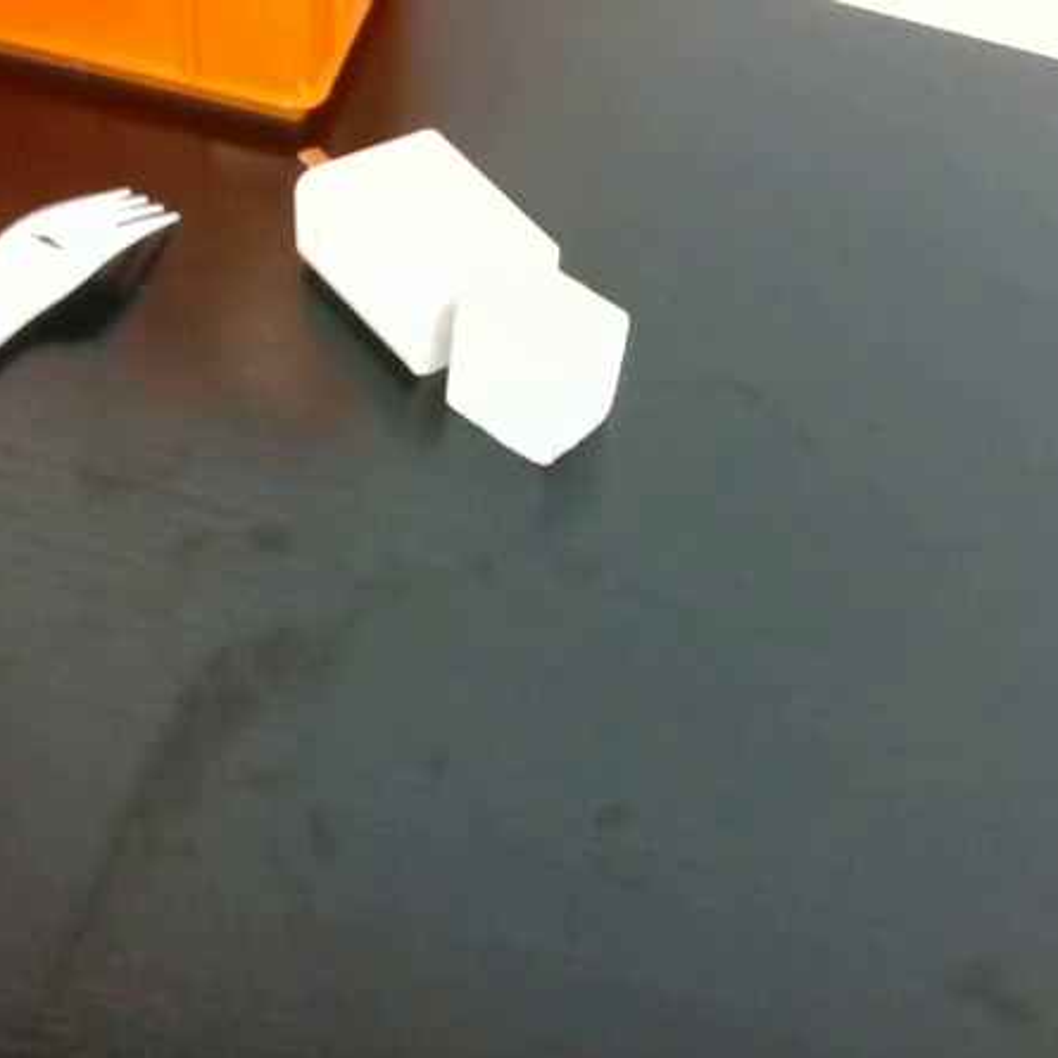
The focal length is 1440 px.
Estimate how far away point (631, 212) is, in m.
0.418
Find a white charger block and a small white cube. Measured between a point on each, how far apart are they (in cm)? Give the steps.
White charger block: at (426, 267), depth ~ 34.5 cm
Small white cube: at (536, 360), depth ~ 33.2 cm
Offset in the image plane ~ 3.7 cm
Depth offset = 34.5 - 33.2 = 1.3 cm
Distance = sqrt(offset in the image plane**2 + depth offset**2) = sqrt(3.7**2 + 1.3**2) = 3.9 cm
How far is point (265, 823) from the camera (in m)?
0.282
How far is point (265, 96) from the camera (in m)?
0.406
